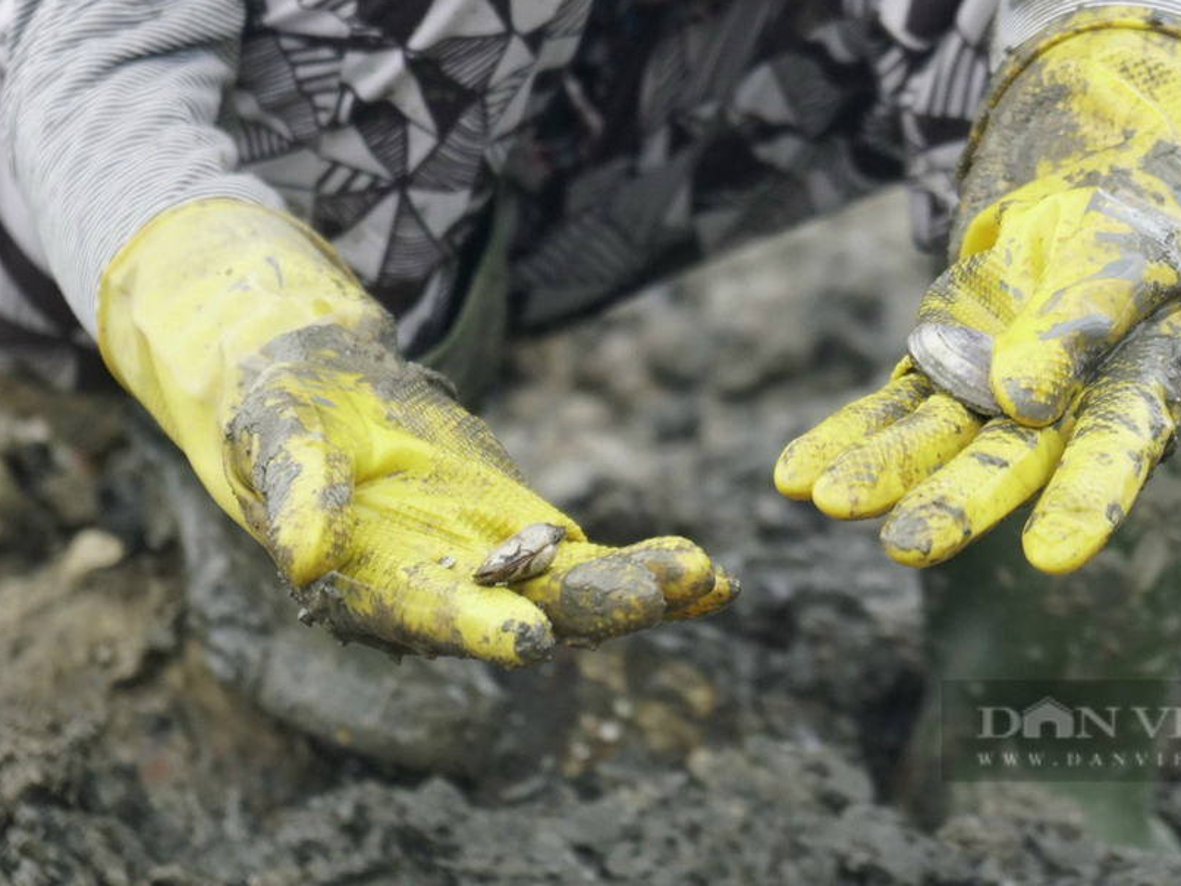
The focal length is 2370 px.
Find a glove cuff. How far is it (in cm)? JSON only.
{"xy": [216, 311], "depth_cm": 86.6}
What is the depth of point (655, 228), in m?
1.26
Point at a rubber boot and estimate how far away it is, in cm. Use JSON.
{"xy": [1087, 608], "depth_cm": 111.5}
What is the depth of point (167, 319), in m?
0.87
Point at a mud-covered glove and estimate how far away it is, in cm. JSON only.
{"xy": [363, 449], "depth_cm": 83.7}
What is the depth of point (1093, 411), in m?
0.85
